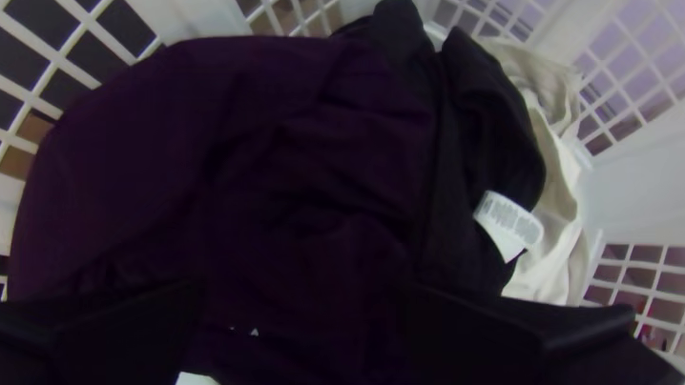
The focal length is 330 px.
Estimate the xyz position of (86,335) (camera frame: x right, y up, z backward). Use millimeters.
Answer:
(-45, -26, -42)

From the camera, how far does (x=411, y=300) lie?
0.317 ft

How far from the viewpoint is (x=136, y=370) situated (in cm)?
5.6

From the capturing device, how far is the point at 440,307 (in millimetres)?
81

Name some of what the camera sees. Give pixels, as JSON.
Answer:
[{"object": "likely t-shirt", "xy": [291, 176]}]

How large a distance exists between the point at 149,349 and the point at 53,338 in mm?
33

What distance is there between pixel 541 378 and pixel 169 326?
87 millimetres

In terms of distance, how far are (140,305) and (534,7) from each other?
283 mm

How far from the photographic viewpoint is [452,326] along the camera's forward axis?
0.075 meters

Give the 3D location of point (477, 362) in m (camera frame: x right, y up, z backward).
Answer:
(0.032, -0.038, -0.064)

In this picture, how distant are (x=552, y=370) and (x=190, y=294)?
94 mm

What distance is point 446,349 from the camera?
7.7 cm

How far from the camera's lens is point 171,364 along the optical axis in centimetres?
7.2

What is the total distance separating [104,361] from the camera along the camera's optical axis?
4.6cm

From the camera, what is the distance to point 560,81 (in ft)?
0.667
